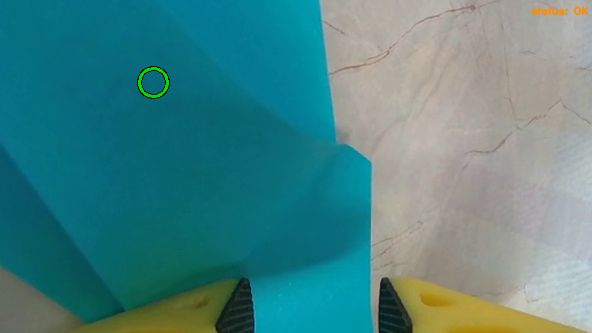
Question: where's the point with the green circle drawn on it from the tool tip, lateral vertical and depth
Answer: Your fingertips get to the point with the green circle drawn on it if you move the hand 0.025 m left, 0.048 m up and 0.001 m back.

